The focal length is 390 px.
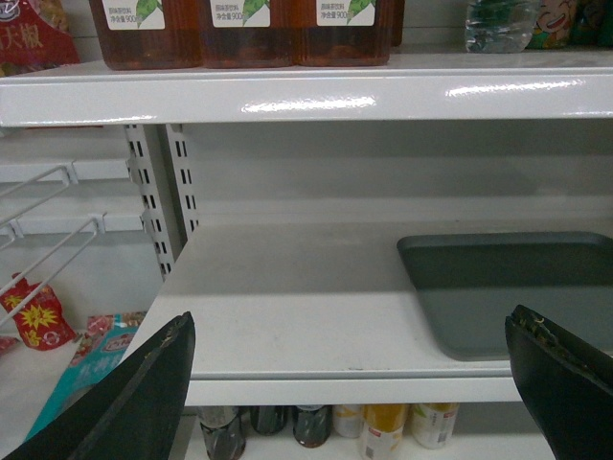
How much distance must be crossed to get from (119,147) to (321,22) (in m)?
0.474

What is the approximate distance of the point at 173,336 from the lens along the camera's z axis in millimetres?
88

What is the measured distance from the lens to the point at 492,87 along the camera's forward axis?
0.239 meters

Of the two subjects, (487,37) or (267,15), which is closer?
(267,15)

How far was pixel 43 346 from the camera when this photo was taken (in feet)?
2.414

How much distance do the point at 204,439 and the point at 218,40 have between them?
1.847 feet

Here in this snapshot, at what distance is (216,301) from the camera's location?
1.679 feet

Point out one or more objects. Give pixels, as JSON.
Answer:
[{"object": "tray", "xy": [508, 287]}]

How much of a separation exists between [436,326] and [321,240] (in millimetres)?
249

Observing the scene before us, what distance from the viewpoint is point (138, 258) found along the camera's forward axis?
2.411ft

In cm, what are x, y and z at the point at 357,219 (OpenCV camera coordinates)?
(7.4, -3.1, 69.2)

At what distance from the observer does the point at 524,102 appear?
0.793 feet

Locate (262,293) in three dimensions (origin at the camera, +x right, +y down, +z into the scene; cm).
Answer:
(-7.1, 7.6, 52.4)

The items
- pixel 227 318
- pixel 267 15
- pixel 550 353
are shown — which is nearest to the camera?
pixel 550 353

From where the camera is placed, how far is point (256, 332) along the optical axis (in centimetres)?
45.9

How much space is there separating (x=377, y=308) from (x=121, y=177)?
1.541 feet

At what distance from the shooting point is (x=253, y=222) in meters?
0.691

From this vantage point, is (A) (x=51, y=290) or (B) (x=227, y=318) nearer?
(B) (x=227, y=318)
